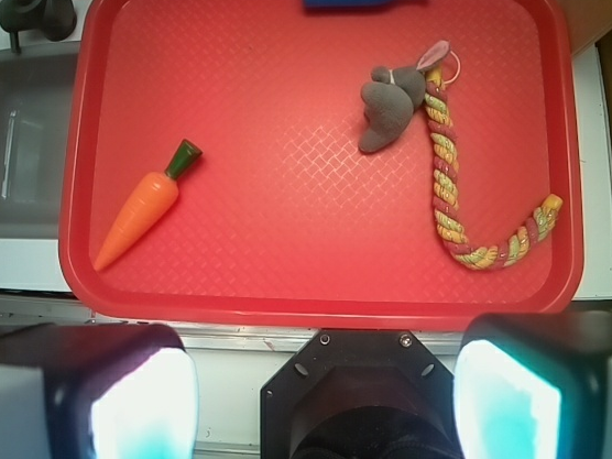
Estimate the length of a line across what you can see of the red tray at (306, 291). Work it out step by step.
Physical span: about 29.6 cm
Edges: (319, 326), (326, 13)
Span in pixels = sqrt((326 - 319)^2 + (326 - 13)^2) = 313 px
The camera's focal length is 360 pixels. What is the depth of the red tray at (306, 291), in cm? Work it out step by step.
Depth = focal length * physical span / span in pixels = 360 * 29.6 / 313 = 34.0 cm
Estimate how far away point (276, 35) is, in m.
0.349
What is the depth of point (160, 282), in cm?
32.8
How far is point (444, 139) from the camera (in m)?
0.328
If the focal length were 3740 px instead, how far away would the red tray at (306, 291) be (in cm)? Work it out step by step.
Depth = focal length * physical span / span in pixels = 3740 * 29.6 / 313 = 353.7 cm
